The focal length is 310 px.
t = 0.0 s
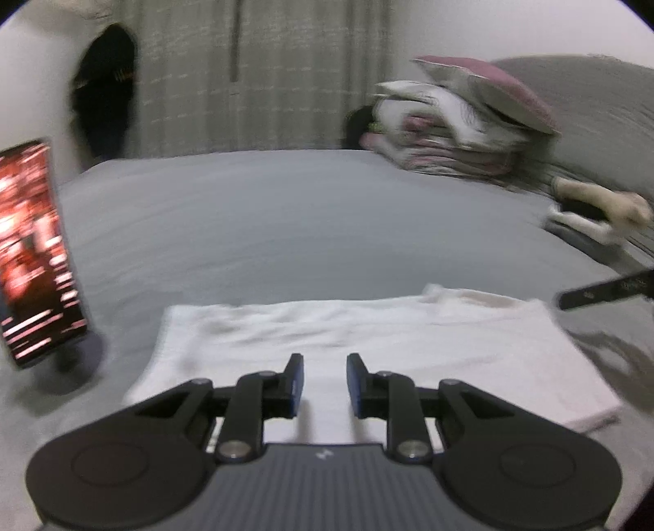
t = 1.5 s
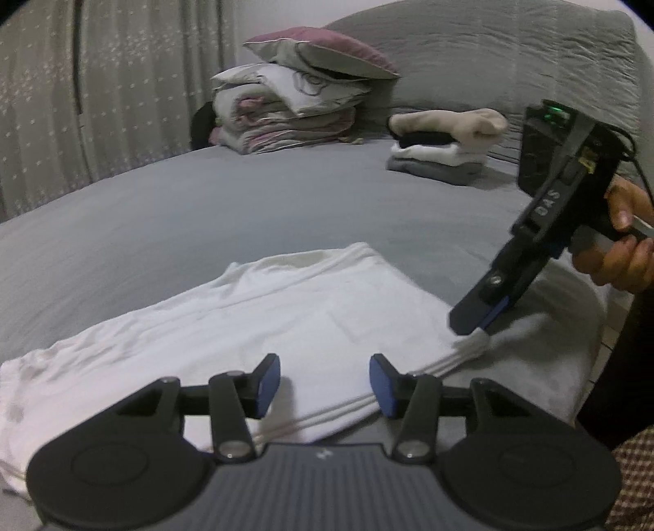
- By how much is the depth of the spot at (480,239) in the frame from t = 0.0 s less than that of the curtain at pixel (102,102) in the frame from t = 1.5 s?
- 102.0 centimeters.
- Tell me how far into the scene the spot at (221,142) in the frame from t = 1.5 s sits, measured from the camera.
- 131.7 centimeters.
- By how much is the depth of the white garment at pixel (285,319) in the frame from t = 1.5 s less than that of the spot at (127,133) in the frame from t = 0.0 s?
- 161.8 centimeters.
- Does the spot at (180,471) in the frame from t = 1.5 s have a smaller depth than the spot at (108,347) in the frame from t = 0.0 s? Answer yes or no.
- Yes.
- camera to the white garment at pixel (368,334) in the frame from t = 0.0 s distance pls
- 24.0 centimeters.
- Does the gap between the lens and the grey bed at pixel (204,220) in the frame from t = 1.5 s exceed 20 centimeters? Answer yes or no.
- Yes.
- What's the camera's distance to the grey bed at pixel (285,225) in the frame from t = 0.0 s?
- 46.2 centimeters.
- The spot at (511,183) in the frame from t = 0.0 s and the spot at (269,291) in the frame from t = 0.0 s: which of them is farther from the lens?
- The spot at (511,183) in the frame from t = 0.0 s.
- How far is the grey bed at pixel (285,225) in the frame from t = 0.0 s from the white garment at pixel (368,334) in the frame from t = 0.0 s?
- 27.6 centimeters.
